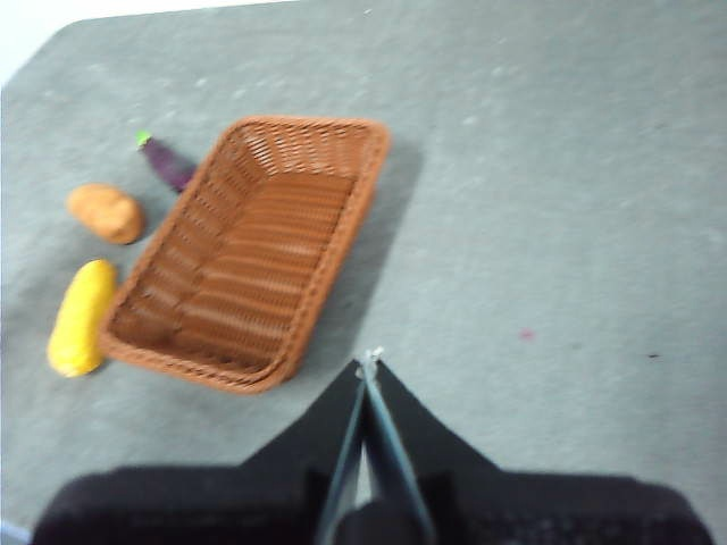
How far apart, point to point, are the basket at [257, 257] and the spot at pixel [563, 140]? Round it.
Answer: roughly 33 cm
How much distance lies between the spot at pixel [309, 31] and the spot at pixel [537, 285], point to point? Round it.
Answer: roughly 51 cm
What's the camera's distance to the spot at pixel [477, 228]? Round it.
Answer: roughly 47 cm
